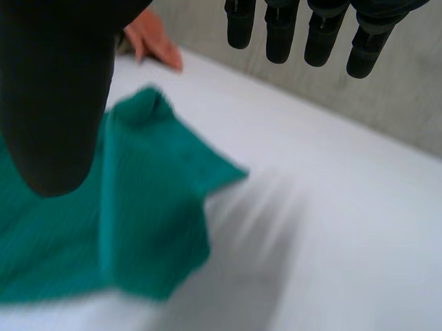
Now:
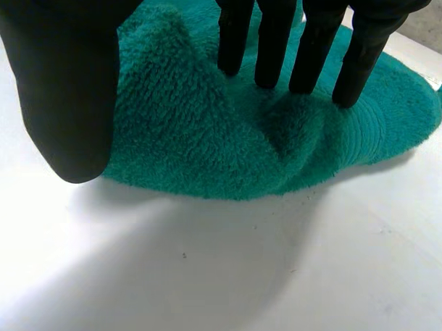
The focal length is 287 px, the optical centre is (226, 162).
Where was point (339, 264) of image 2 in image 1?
out of view
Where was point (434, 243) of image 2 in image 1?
out of view
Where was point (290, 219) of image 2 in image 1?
out of view
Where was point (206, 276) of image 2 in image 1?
out of view
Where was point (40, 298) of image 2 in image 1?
out of view
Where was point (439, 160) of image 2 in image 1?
[358, 256]
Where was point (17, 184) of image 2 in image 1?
out of view
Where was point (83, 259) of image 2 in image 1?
out of view
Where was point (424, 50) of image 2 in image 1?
[332, 118]
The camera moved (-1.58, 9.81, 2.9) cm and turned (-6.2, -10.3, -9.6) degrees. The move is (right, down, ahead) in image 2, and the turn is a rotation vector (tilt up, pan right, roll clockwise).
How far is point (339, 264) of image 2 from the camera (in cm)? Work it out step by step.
Match in image 1: out of view, so can't triangulate
Depth ≈ 18.7 cm
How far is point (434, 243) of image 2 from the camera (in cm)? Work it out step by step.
Match in image 1: out of view, so can't triangulate
Depth ≈ 20.7 cm
